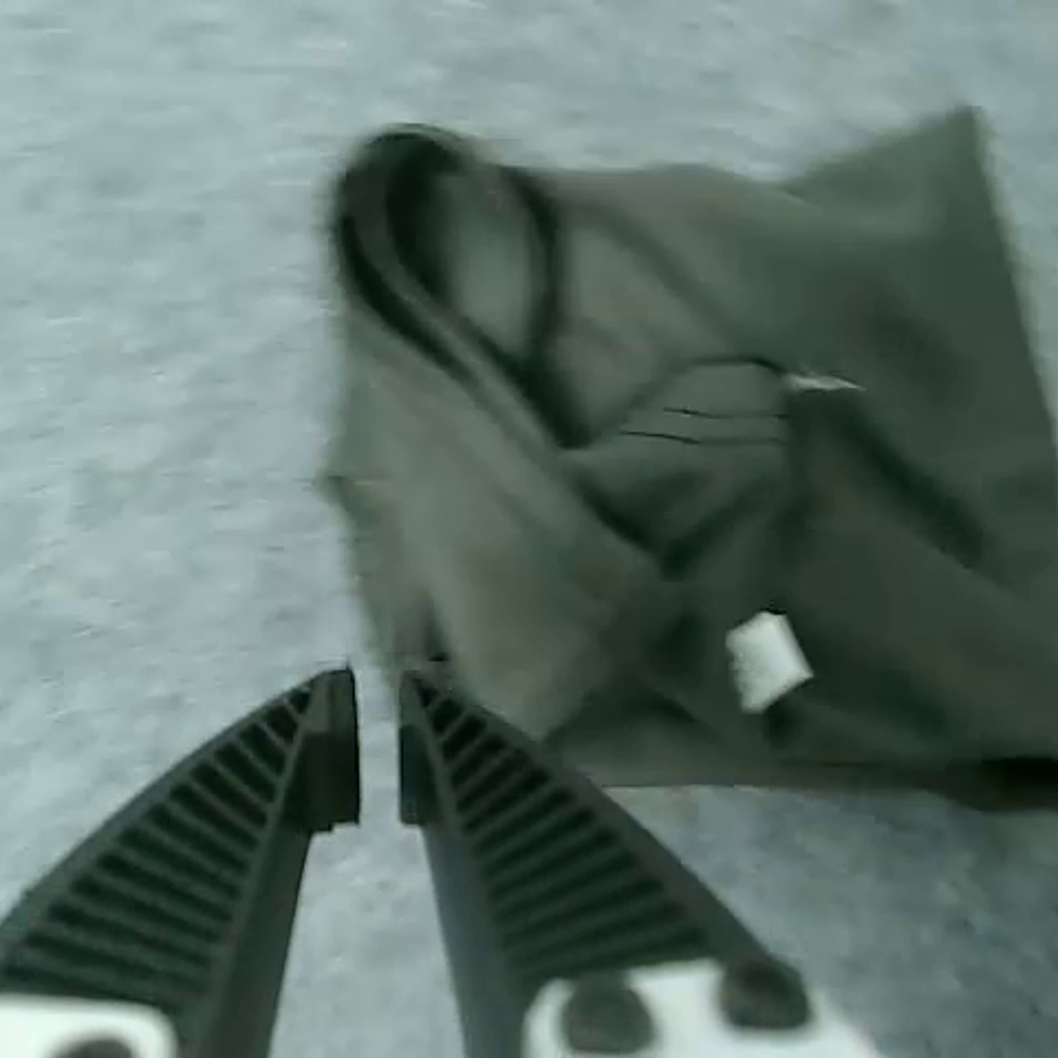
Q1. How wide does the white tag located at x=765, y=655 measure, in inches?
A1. ~0.6 inches

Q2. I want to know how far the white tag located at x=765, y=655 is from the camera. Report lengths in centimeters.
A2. ~22.4 centimeters

